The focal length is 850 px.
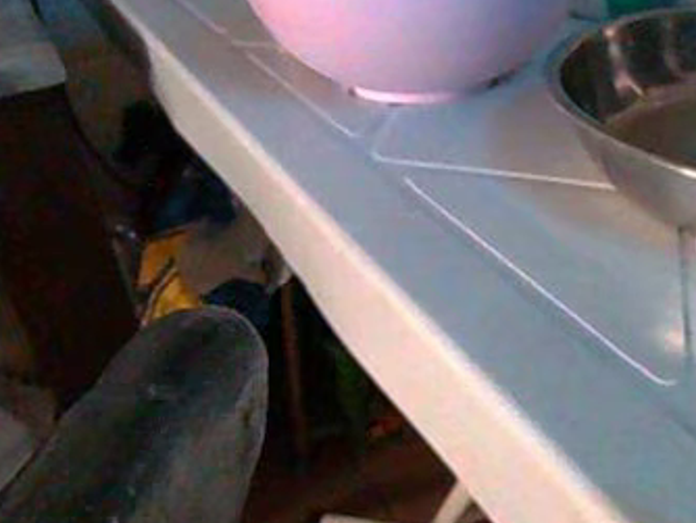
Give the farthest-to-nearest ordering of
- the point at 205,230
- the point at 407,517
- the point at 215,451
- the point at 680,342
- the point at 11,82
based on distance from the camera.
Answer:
the point at 407,517
the point at 205,230
the point at 11,82
the point at 680,342
the point at 215,451

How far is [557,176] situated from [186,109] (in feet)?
0.673

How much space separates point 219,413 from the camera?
0.084m

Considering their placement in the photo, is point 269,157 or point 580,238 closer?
point 580,238

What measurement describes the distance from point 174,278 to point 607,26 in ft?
1.967

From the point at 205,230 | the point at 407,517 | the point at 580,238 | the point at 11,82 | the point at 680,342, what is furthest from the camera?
the point at 407,517

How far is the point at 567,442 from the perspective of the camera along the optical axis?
0.547ft

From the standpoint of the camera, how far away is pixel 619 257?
224mm

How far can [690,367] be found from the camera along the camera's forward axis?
0.593ft

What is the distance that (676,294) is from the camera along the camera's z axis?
0.673 feet

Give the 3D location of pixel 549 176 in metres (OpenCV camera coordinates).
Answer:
(0.064, -0.027, 0.267)

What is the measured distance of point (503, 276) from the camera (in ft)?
0.732

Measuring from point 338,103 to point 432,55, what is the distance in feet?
0.179

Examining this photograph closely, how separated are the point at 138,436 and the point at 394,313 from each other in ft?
0.515

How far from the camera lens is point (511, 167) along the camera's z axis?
0.904ft

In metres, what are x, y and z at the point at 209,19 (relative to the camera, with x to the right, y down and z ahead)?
(-0.070, -0.125, 0.462)

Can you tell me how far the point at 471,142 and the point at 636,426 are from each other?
0.489 ft

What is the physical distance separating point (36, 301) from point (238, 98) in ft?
0.678

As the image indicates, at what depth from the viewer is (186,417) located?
7.7 cm

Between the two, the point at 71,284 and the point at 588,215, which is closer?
the point at 588,215

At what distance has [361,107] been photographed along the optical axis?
335 millimetres

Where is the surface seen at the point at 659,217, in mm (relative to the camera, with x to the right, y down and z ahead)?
(88, -13, 230)

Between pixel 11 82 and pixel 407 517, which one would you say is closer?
pixel 11 82
